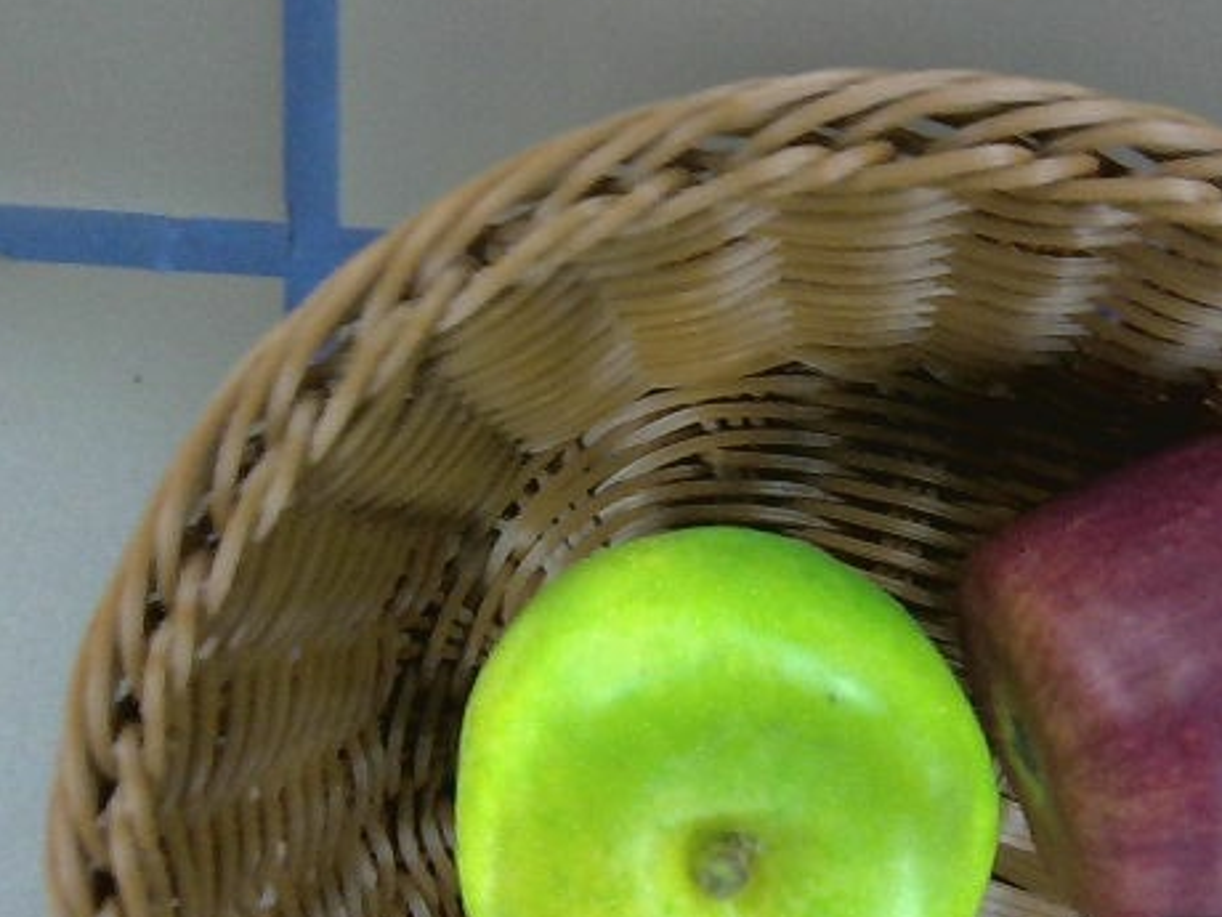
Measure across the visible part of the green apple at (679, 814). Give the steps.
Physical size: about 7.4 cm
Edge pixels: (458, 814), (997, 814)
Apparent size = 997 - 458 = 539 px
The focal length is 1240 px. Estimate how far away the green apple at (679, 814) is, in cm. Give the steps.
Distance from the camera = focal length * physical size / apparent size = 1240 * 7.4 / 539 = 17.0 cm
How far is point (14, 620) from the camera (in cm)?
23.9
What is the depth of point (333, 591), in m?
0.194
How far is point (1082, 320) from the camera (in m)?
0.199
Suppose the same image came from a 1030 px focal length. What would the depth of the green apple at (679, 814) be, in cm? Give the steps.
Distance from the camera = focal length * physical size / apparent size = 1030 * 7.4 / 539 = 14.1 cm
